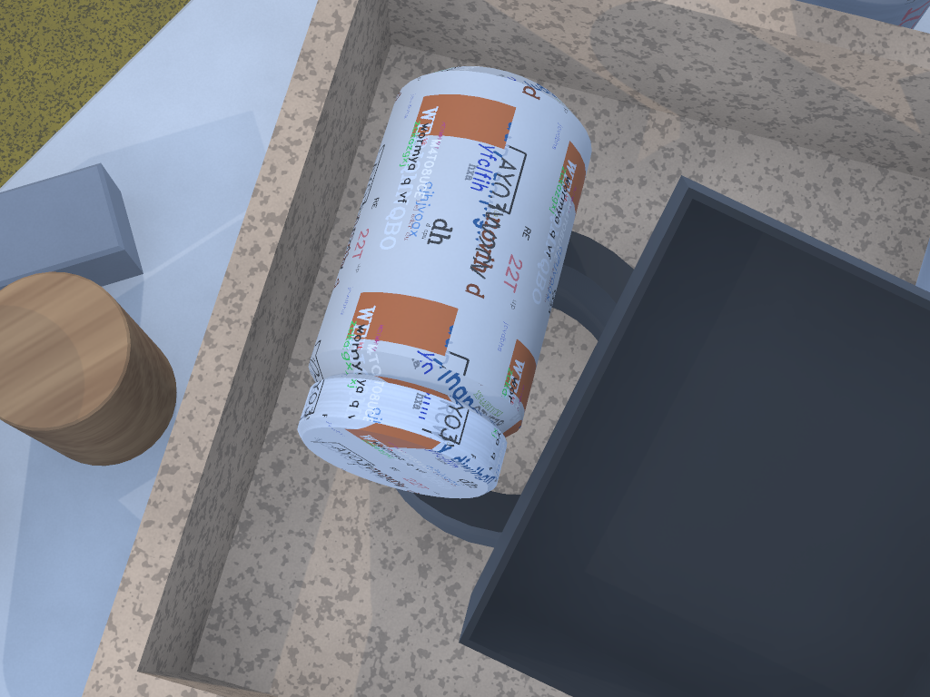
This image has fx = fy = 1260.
### Depth reading at the jar at 447,283?
0.326 m.

### Find the depth of the spot at pixel 566,565.
0.373 m.

### closer one? the spot at pixel 927,19 / the spot at pixel 262,355
The spot at pixel 262,355.

